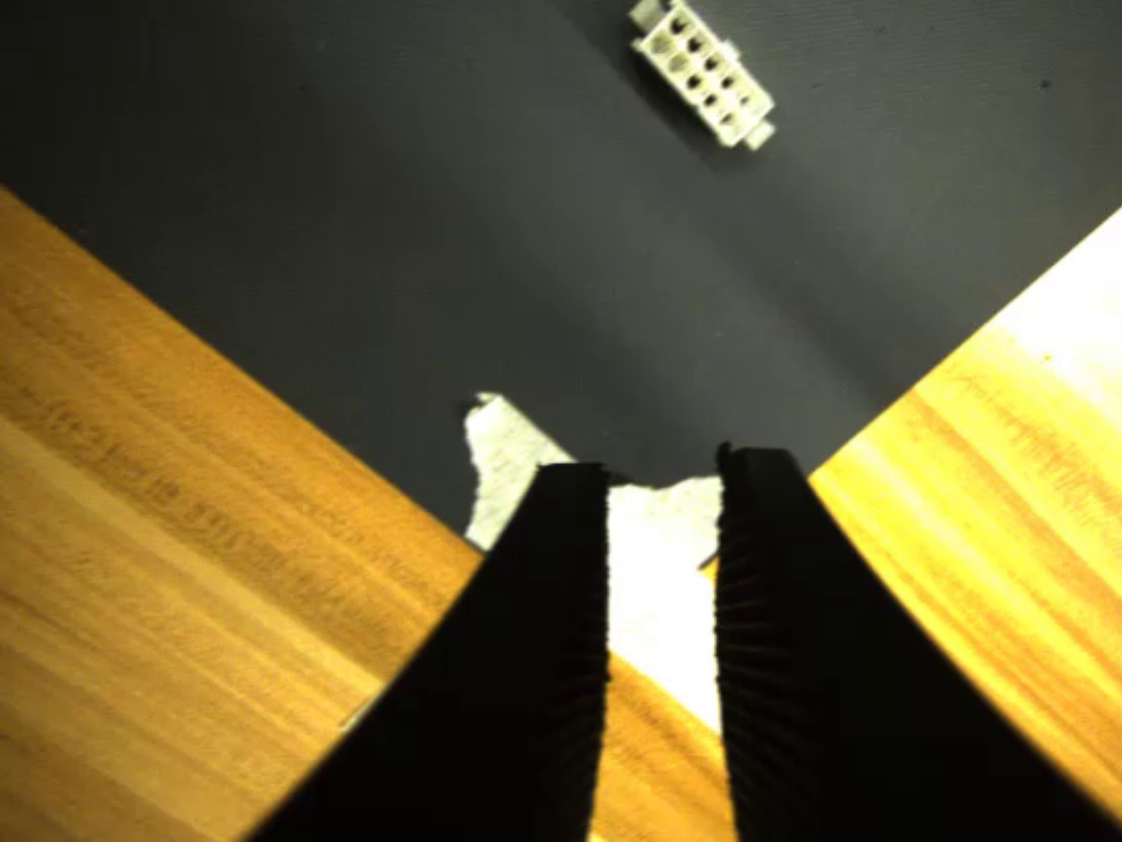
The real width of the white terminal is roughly 12 mm.
